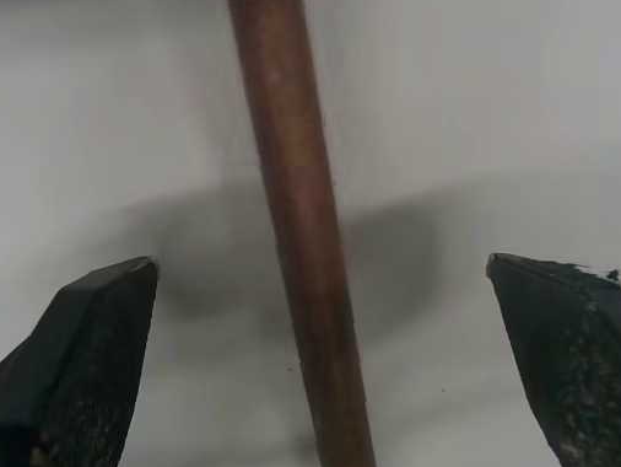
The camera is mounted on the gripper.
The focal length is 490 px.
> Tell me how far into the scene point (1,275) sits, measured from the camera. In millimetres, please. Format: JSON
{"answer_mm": 105}
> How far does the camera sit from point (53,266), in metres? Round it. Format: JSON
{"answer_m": 0.11}
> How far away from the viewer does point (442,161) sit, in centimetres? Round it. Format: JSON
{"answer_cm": 12}
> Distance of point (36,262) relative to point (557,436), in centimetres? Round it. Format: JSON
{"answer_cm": 11}
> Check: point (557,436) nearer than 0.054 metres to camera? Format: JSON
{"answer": false}
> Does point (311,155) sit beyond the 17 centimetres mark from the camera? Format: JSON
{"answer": false}
